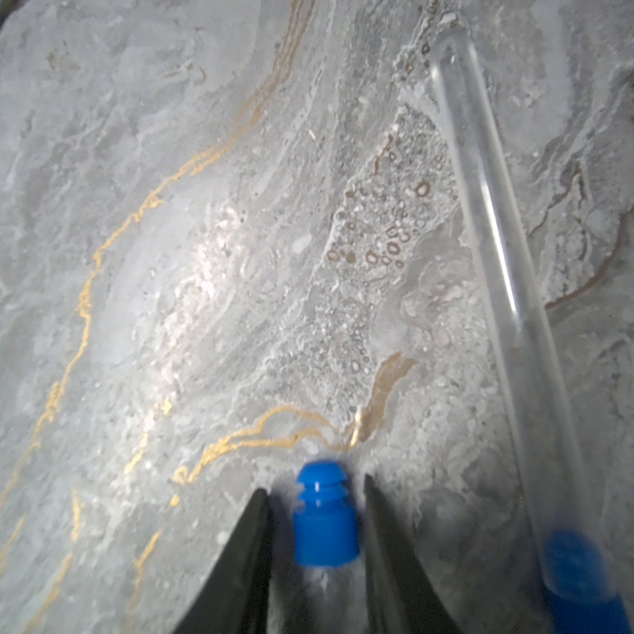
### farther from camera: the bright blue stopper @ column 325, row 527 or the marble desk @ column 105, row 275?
That's the marble desk.

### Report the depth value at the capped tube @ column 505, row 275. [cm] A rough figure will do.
Looks like 10 cm.

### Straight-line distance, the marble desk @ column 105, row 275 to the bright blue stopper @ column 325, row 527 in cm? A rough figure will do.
The distance is about 9 cm.

